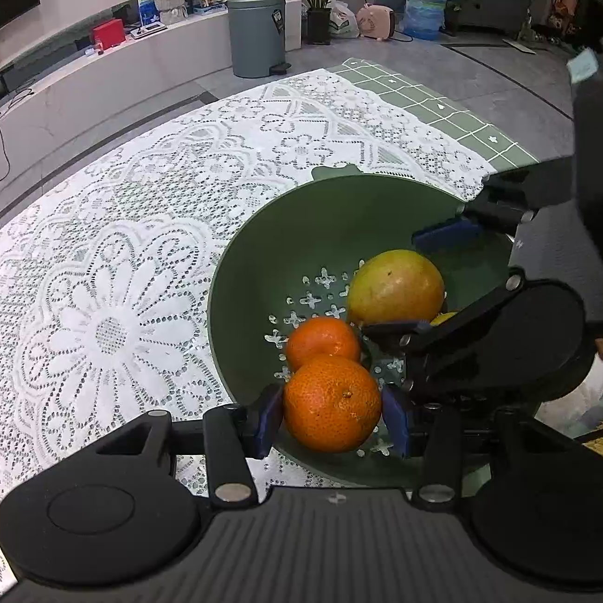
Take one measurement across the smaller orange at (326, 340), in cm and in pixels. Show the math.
Real span ≈ 4.6 cm
Edges: (285, 346), (357, 337)
Span in the image = √((357 - 285)² + (346 - 337)²) = 73 px
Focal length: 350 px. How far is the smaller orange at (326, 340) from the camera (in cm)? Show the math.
Distance from the camera = focal length × real span / span in the image = 350 × 4.6 / 73 = 22.1 cm
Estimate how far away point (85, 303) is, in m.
0.253
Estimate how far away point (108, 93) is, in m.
1.019
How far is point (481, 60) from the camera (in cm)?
167.7
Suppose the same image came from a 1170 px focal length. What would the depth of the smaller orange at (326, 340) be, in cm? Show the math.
Distance from the camera = focal length × real span / span in the image = 1170 × 4.6 / 73 = 73.7 cm
